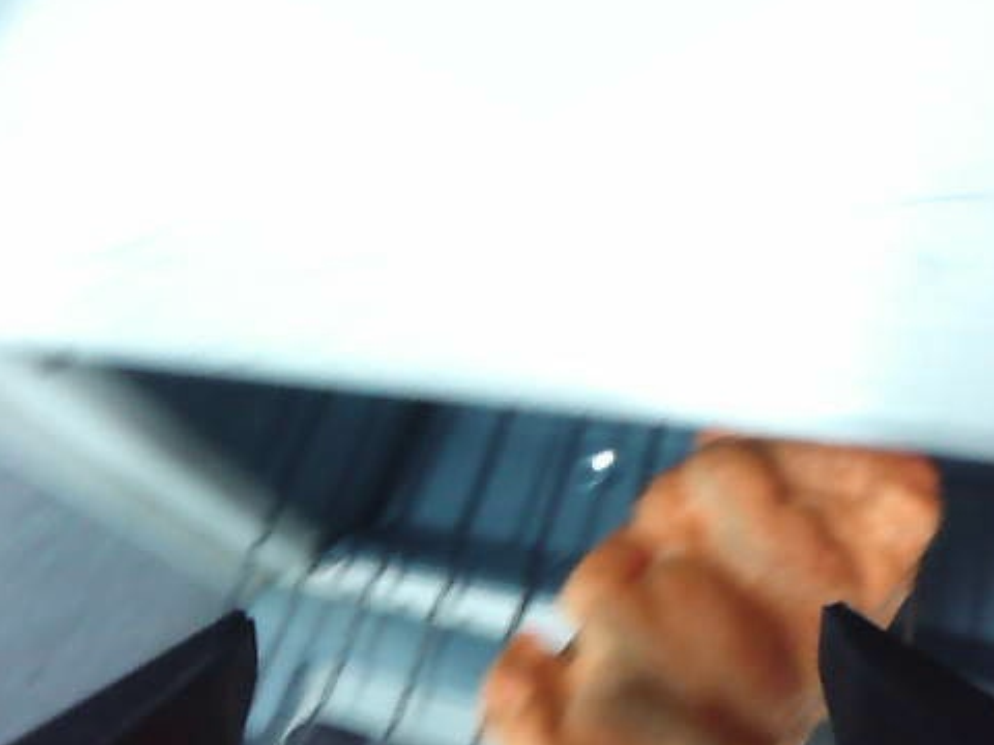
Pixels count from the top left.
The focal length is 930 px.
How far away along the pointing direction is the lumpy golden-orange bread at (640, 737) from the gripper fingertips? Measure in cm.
approx. 3.4 cm
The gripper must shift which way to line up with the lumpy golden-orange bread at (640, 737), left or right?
right
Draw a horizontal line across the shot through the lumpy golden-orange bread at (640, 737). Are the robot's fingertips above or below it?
above
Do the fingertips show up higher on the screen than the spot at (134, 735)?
yes
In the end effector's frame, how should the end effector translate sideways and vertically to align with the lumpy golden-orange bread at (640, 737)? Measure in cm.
right: 1.8 cm, then down: 4.5 cm
